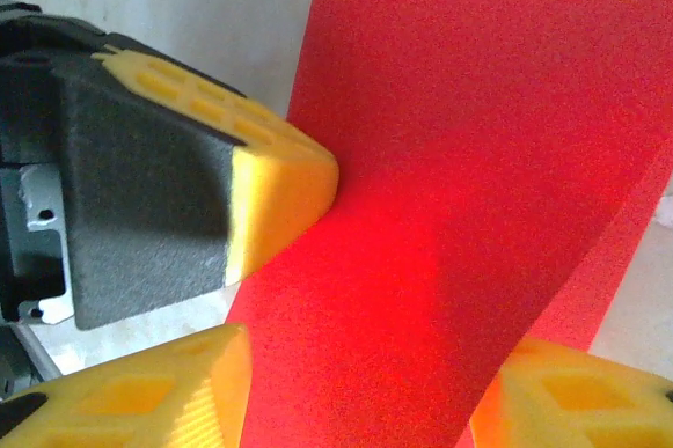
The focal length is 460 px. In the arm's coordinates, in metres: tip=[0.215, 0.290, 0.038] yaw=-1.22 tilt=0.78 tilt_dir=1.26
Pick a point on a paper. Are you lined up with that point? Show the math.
Paper: pixel (482, 124)
Where the gripper would land, going straight down: (424, 313)
Gap right in the image ≈ 0.016 m
Gap up in the image ≈ 0.046 m
Image right, in the arm's axes = (cos(yaw), sin(yaw)) = (cos(-1.22), sin(-1.22)) = (0.344, -0.939)
Image up, in the arm's axes = (-sin(yaw), cos(yaw)) = (0.939, 0.344)
Move = gap right * image right + gap up * image up = 0.016 * (0.344, -0.939) + 0.046 * (0.939, 0.344) = (0.049, 0.001) m
New position = tip + move = (0.215, 0.290) + (0.049, 0.001) = (0.264, 0.291) m
Distance to move = sqrt(0.049^2 + 0.001^2) = 0.049 m
Lined up (within 0.02 m)? 0.049 >= 0.02, so no
